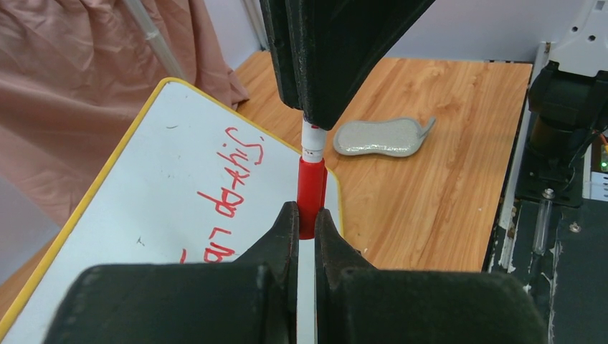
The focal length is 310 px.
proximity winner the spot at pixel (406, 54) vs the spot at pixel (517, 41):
The spot at pixel (517, 41)
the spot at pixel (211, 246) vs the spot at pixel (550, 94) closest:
The spot at pixel (211, 246)
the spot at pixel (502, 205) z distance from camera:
41.3 centimeters
